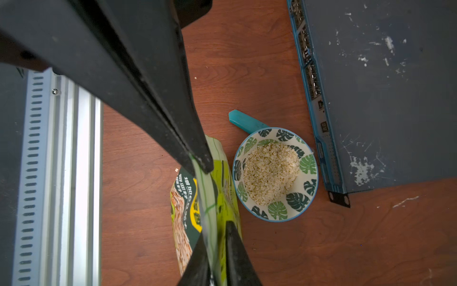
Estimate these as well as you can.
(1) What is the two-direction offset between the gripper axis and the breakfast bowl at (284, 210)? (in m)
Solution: 0.093 m right, then 0.103 m down
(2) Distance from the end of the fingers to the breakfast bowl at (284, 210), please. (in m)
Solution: 0.175 m
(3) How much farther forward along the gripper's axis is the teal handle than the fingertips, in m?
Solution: 0.205 m
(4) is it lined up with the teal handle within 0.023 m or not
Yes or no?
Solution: no
